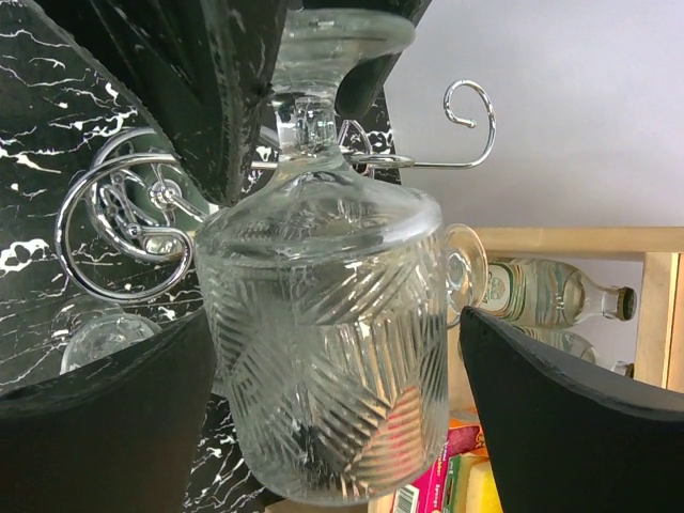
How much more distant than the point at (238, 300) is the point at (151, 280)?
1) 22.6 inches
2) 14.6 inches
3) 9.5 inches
2
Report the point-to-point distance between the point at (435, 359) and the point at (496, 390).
0.8 inches
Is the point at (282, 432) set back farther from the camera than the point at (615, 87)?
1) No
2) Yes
1
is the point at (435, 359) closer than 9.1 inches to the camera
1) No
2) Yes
2
